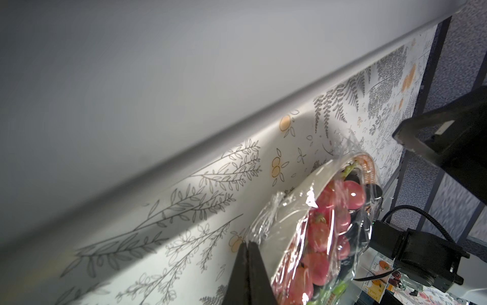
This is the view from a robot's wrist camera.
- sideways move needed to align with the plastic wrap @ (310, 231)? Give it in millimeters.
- 50 millimeters to the right
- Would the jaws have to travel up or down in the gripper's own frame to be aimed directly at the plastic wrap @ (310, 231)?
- down
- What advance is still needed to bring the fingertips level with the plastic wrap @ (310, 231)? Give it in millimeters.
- 30 millimeters
